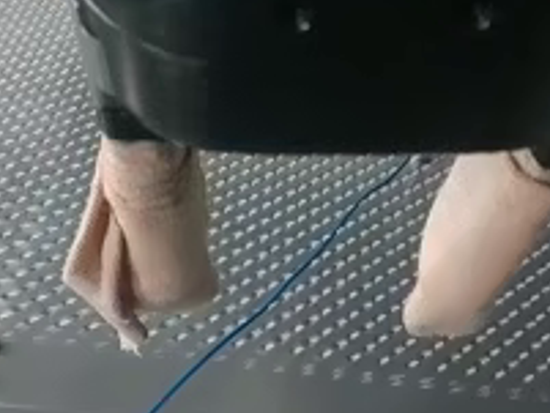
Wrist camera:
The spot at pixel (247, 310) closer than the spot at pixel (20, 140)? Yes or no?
yes

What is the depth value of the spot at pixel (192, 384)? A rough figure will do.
0.54 m

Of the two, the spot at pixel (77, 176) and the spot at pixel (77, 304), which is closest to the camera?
the spot at pixel (77, 304)

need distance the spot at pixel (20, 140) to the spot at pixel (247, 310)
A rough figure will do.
0.26 m

